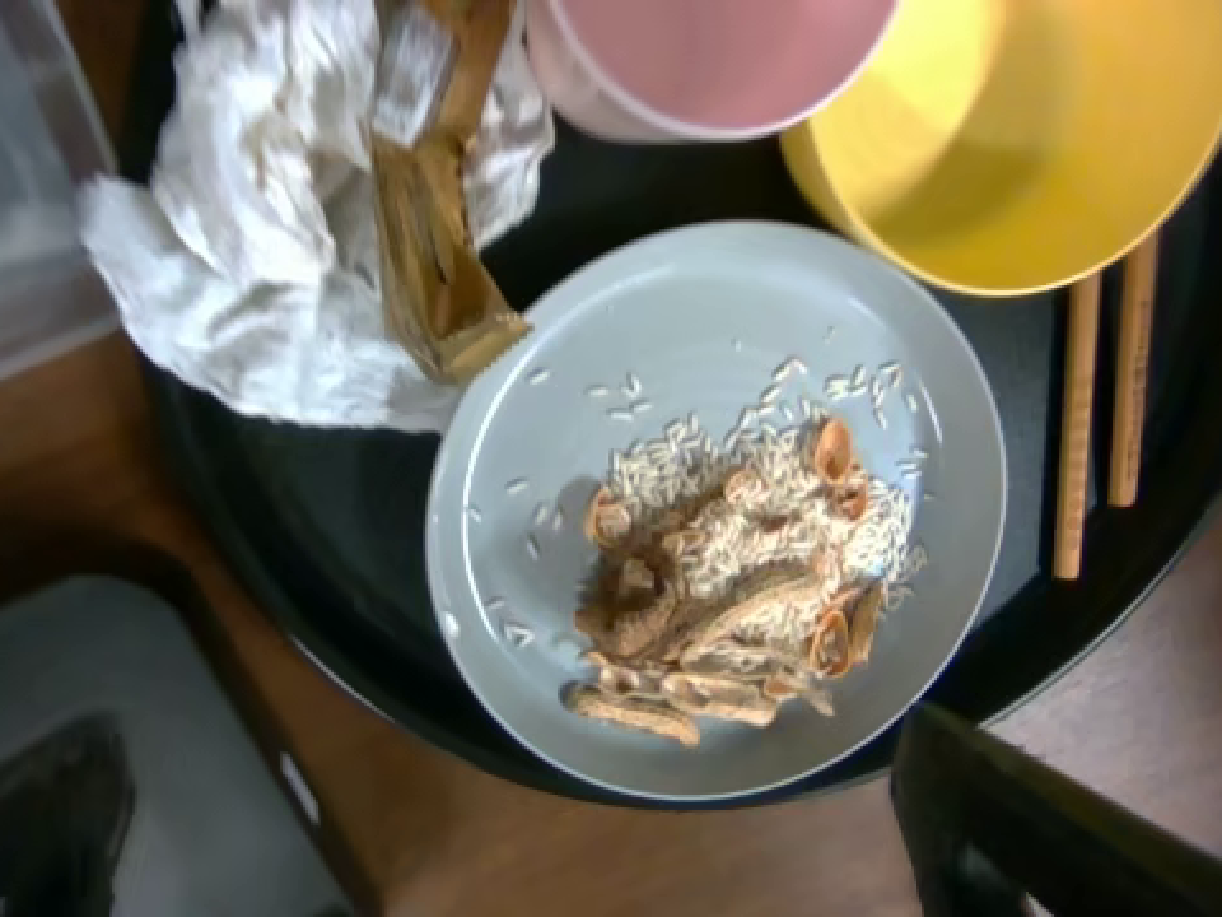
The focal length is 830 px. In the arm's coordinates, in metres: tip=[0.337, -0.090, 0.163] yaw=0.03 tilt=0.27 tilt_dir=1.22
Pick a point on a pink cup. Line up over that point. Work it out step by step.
Pink cup: at (660, 72)
Going straight down, the gripper lands at: (461, 464)
Offset right in the picture ≈ 0.038 m
Offset up in the picture ≈ 0.096 m
Picture right, in the arm's axes = (cos(yaw), sin(yaw)) = (cos(0.03), sin(0.03)) = (1.000, 0.030)
Picture up, in the arm's axes = (-sin(yaw), cos(yaw)) = (-0.030, 1.000)
Move = offset right * picture right + offset up * picture up = 0.038 * (1.000, 0.030) + 0.096 * (-0.030, 1.000) = (0.035, 0.097) m
New position = tip + move = (0.337, -0.090) + (0.035, 0.097) = (0.372, 0.007) m
Length of the move = sqrt(0.035^2 + 0.097^2) = 0.103 m
Lined up before moving (within 0.02 m)? 0.103 >= 0.02, so no
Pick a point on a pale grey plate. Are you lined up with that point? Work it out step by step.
Pale grey plate: at (724, 296)
Going straight down, the gripper lands at: (461, 464)
Offset right in the picture ≈ 0.083 m
Offset up in the picture ≈ 0.051 m
Picture right, in the arm's axes = (cos(yaw), sin(yaw)) = (cos(0.03), sin(0.03)) = (1.000, 0.030)
Picture up, in the arm's axes = (-sin(yaw), cos(yaw)) = (-0.030, 1.000)
Move = offset right * picture right + offset up * picture up = 0.083 * (1.000, 0.030) + 0.051 * (-0.030, 1.000) = (0.081, 0.053) m
New position = tip + move = (0.337, -0.090) + (0.081, 0.053) = (0.418, -0.037) m
Length of the move = sqrt(0.081^2 + 0.053^2) = 0.097 m
Lined up (within 0.02 m)? 0.097 >= 0.02, so no
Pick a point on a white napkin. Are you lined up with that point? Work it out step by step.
White napkin: at (238, 258)
Going straight down, the gripper lands at: (461, 464)
Offset right in the picture ≈ -0.056 m
Offset up in the picture ≈ 0.060 m
Picture right, in the arm's axes = (cos(yaw), sin(yaw)) = (cos(0.03), sin(0.03)) = (1.000, 0.030)
Picture up, in the arm's axes = (-sin(yaw), cos(yaw)) = (-0.030, 1.000)
Move = offset right * picture right + offset up * picture up = -0.056 * (1.000, 0.030) + 0.060 * (-0.030, 1.000) = (-0.058, 0.058) m
New position = tip + move = (0.337, -0.090) + (-0.058, 0.058) = (0.279, -0.032) m
Length of the move = sqrt((-0.058)^2 + 0.058^2) = 0.082 m
Lined up (within 0.02 m)? 0.082 >= 0.02, so no
